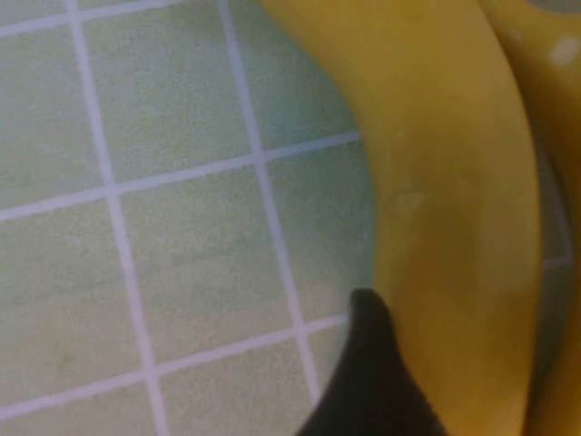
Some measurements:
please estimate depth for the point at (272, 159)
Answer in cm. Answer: About 16.8 centimeters from the camera.
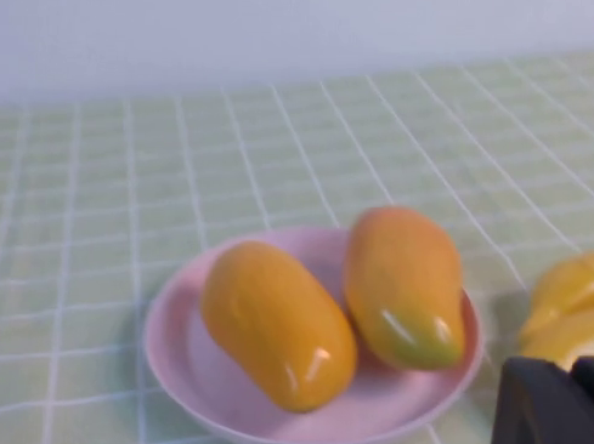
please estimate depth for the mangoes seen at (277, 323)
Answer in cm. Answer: About 36.0 centimeters from the camera.
